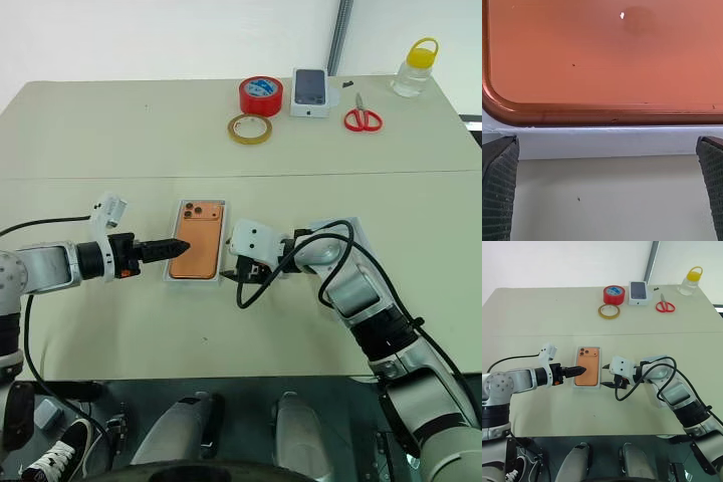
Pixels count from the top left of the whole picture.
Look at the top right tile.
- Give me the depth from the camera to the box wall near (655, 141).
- About 126 millimeters.
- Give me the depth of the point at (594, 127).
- About 114 millimeters.
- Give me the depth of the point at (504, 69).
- About 110 millimeters.
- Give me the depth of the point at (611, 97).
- About 116 millimeters.
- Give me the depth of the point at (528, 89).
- About 109 millimeters.
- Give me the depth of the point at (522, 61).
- About 113 millimeters.
